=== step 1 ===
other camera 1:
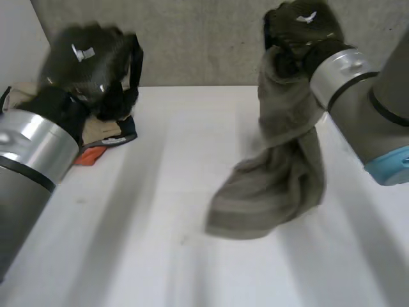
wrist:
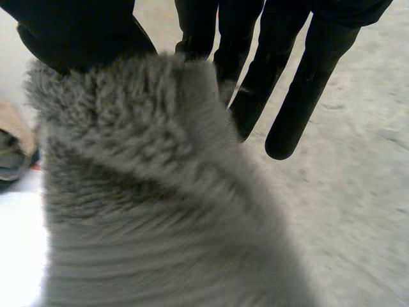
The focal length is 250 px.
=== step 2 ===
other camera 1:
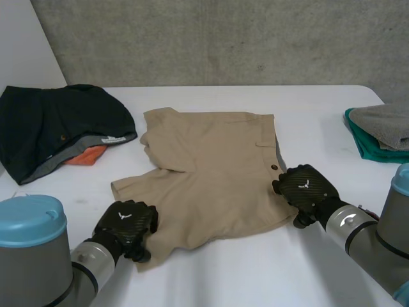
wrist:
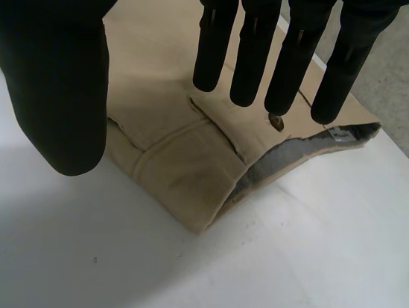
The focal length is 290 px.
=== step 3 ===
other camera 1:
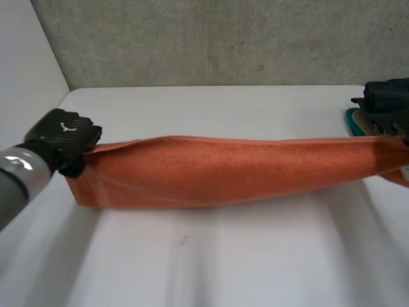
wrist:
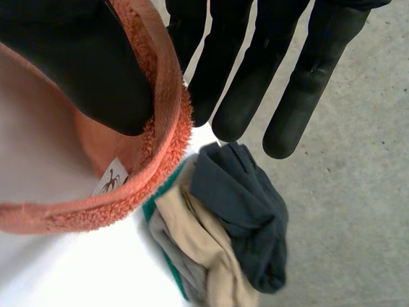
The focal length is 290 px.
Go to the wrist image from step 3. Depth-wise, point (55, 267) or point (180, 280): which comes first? Point (55, 267)
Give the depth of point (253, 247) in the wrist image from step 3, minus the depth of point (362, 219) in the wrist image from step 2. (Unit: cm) 13.3 cm
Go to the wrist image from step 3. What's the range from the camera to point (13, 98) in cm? Approximately 33.0 cm
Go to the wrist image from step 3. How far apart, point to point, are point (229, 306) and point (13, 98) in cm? Approximately 38.6 cm
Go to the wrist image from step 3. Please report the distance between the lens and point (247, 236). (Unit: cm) Approximately 40.0 cm
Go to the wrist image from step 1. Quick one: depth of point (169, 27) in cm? Approximately 75.2 cm
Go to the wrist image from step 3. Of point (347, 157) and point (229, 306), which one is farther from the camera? Point (347, 157)
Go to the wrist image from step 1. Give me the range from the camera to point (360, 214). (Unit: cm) Approximately 52.7 cm
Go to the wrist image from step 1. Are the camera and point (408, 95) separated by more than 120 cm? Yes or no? No
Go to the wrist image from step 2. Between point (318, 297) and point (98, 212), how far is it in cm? Approximately 13.0 cm
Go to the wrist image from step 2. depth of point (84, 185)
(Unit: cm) Approximately 12.7 cm
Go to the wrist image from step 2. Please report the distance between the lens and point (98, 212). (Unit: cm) Approximately 12.3 cm
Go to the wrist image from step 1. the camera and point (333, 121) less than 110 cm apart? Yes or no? Yes
